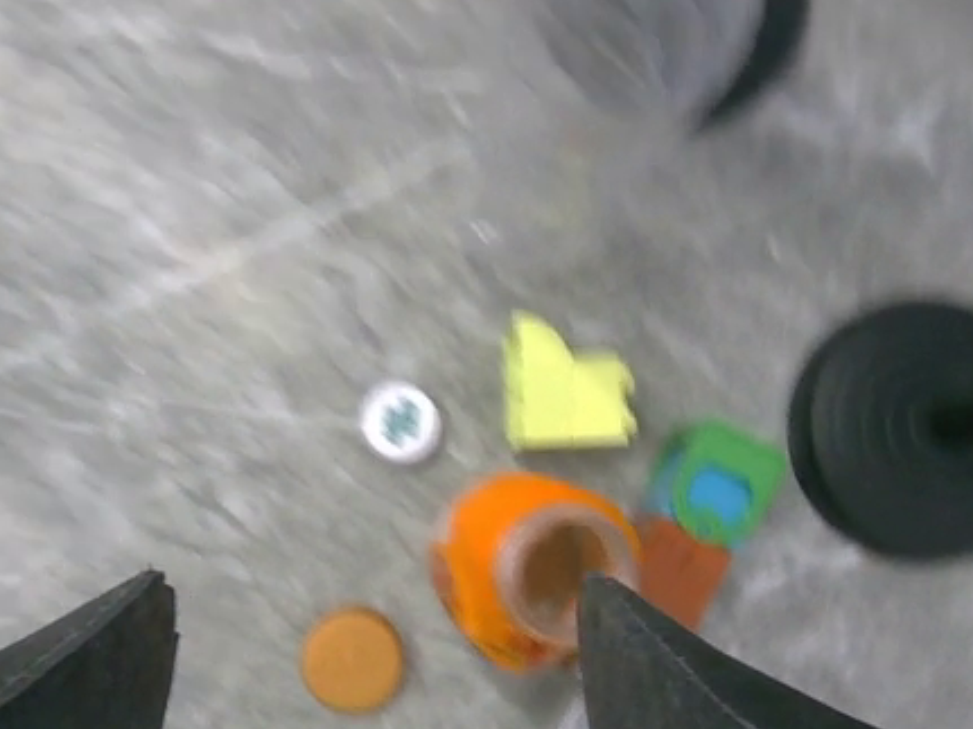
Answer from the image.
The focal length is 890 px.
The white cap at <400, 423>: how wide?

around 3.3 cm

In this picture, how far from the camera is the white cap at <400, 423>?

around 34.2 cm

